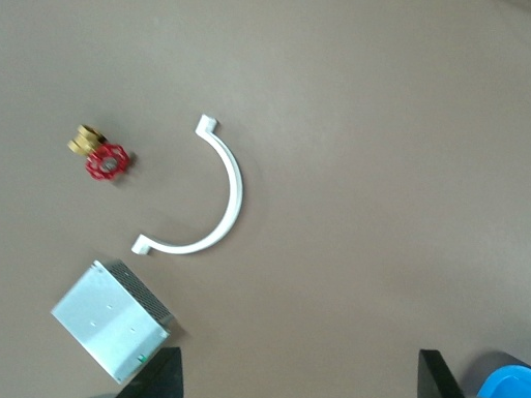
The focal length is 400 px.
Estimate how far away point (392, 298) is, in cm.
50.3
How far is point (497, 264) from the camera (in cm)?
48.7
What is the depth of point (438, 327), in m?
0.499
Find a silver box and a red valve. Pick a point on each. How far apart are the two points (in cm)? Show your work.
Silver box: pixel (109, 317), depth ≈ 50.4 cm
Red valve: pixel (102, 159), depth ≈ 48.9 cm
Gap across the image ≈ 19.8 cm
Depth gap = 50.4 - 48.9 = 1.5 cm
Distance = √(gap across the image² + depth gap²) = √(19.8² + 1.5²) = 19.9 cm
